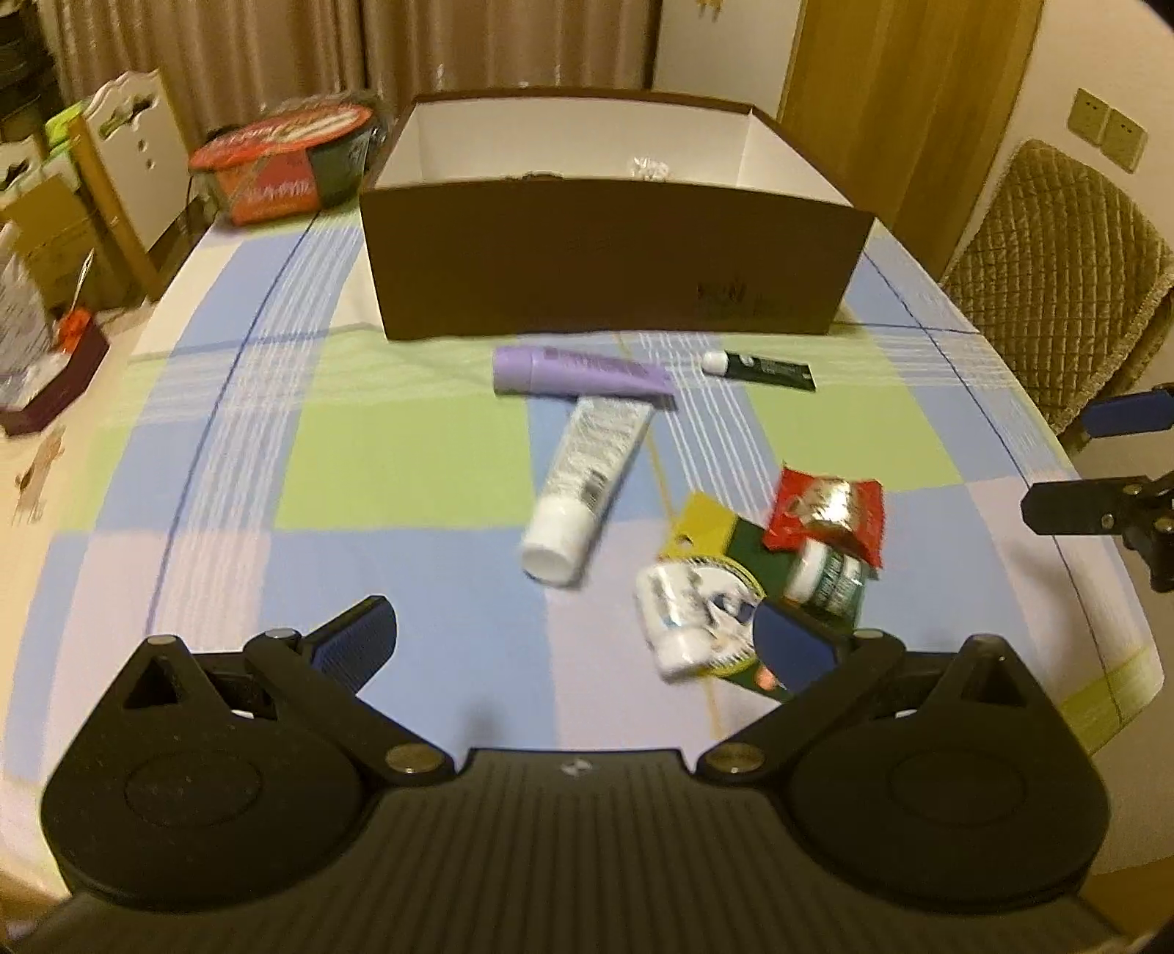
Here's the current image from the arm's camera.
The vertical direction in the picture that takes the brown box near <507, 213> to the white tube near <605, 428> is down.
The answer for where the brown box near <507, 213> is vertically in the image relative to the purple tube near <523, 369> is up.
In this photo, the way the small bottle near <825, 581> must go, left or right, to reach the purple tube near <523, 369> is left.
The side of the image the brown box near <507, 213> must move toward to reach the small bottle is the right.
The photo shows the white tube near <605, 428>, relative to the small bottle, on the left.
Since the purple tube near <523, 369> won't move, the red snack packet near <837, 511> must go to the left in the image to meet it.
